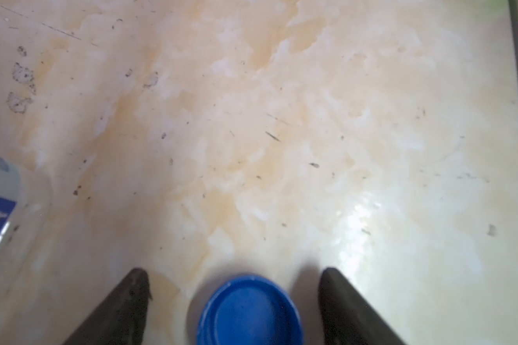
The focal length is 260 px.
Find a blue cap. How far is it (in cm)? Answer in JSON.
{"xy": [250, 337], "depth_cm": 9.0}
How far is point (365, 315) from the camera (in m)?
0.070
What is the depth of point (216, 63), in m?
0.133
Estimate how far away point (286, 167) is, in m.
0.113
